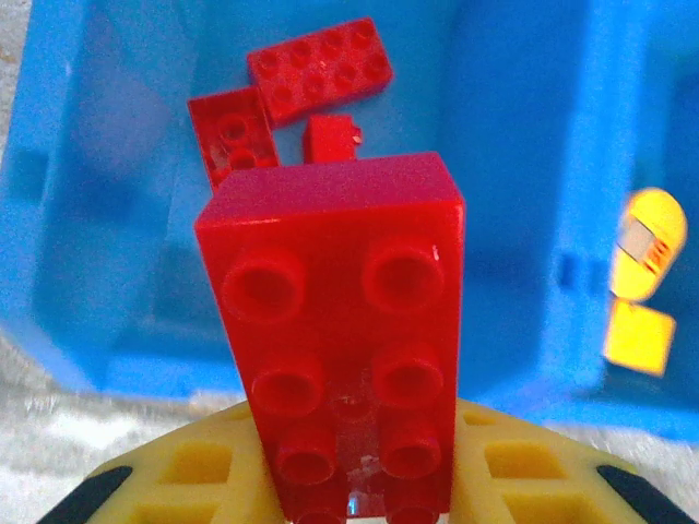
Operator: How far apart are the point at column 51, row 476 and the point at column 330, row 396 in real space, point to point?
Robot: 20.6 centimeters
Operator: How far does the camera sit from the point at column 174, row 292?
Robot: 20.3 centimeters
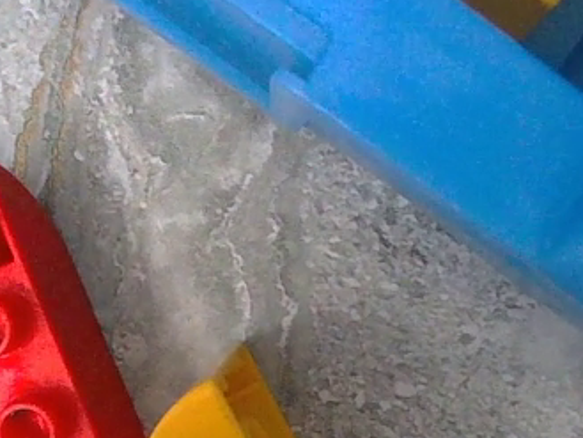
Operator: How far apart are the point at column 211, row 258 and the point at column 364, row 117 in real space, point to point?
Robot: 6.2 centimeters
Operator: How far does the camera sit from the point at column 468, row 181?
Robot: 6.2 centimeters
